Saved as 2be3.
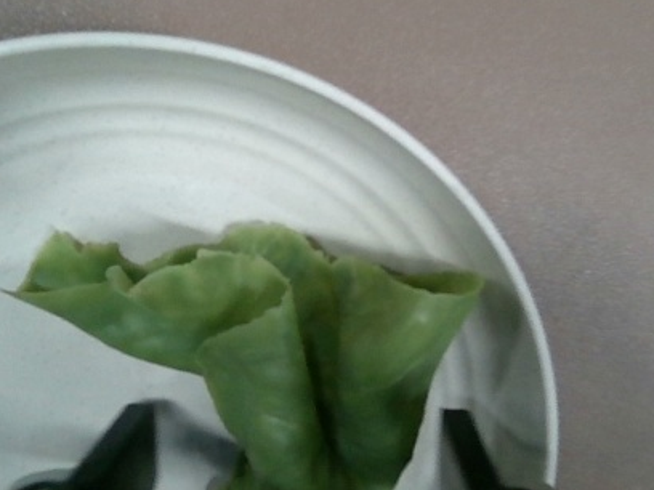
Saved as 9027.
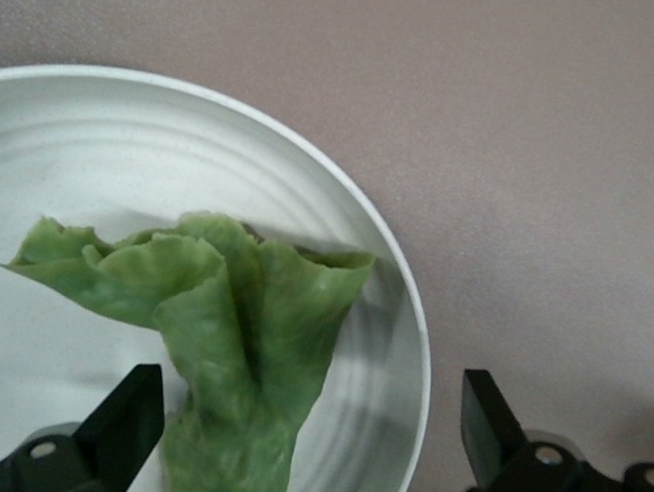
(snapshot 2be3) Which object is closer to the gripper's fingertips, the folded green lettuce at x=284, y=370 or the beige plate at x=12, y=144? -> the folded green lettuce
